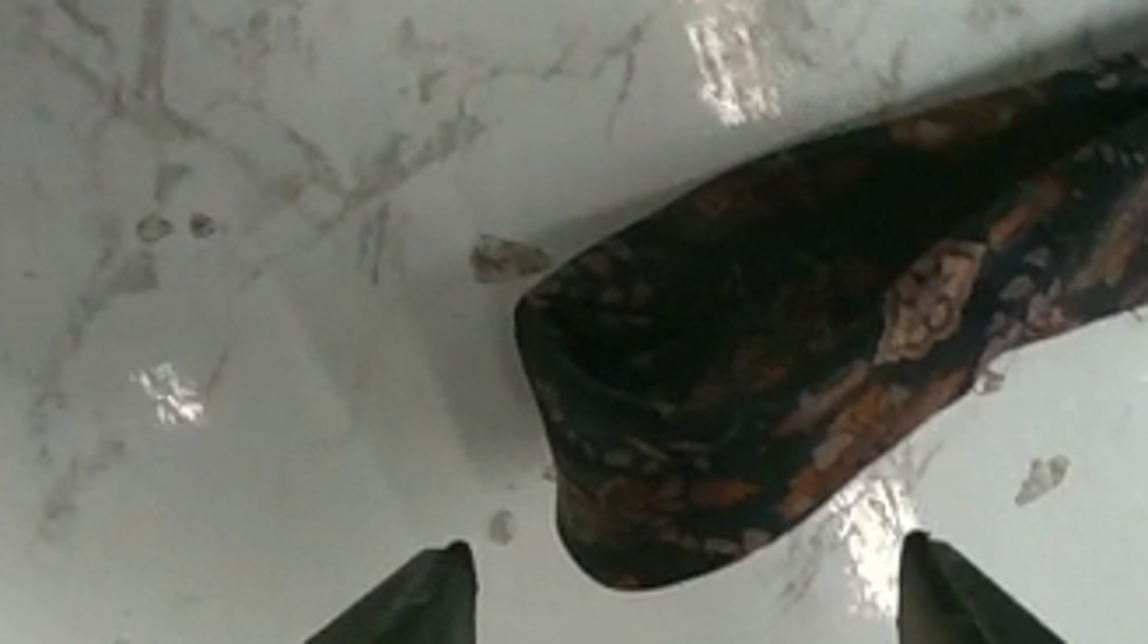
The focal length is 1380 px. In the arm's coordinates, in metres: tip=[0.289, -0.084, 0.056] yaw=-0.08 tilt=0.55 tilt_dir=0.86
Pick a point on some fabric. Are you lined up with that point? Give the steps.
Fabric: pixel (726, 358)
Spot straight below the gripper: (615, 471)
Offset right in the image ≈ 0.017 m
Offset up in the image ≈ 0.009 m
Image right, in the arm's axes = (cos(yaw), sin(yaw)) = (cos(-0.08), sin(-0.08)) = (0.997, -0.080)
Image up, in the arm's axes = (-sin(yaw), cos(yaw)) = (0.080, 0.997)
Move = offset right · image right + offset up · image up = 0.017 · (0.997, -0.080) + 0.009 · (0.080, 0.997) = (0.018, 0.008) m
New position = tip + move = (0.289, -0.084) + (0.018, 0.008) = (0.307, -0.076) m
Distance to move = √(0.018² + 0.008²) = 0.01970 m
Lined up (within 0.02 m)? 0.01970 < 0.02, so yes
